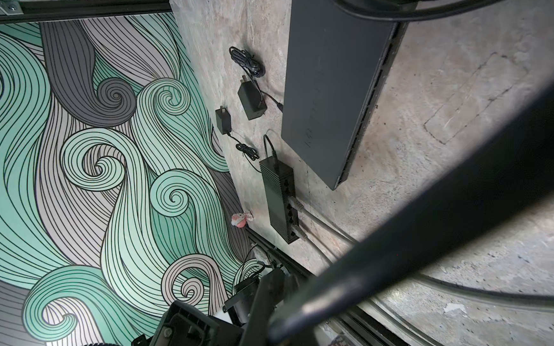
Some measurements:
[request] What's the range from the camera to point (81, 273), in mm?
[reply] 611
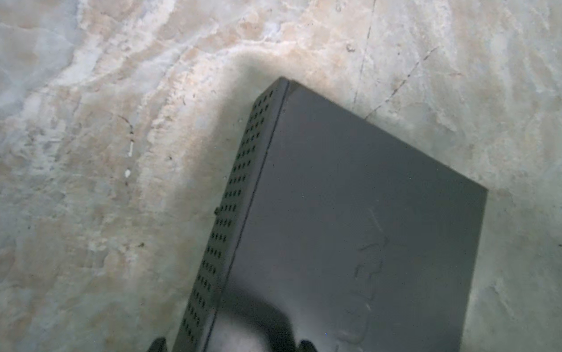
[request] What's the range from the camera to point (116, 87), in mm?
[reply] 103
